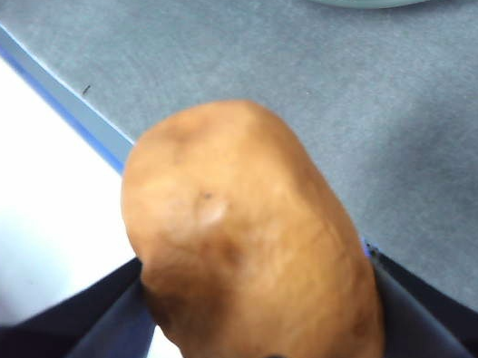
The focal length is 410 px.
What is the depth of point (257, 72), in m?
0.288
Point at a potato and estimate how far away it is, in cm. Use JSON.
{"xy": [249, 248], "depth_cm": 8.4}
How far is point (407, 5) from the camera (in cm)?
27.0
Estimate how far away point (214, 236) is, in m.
0.085
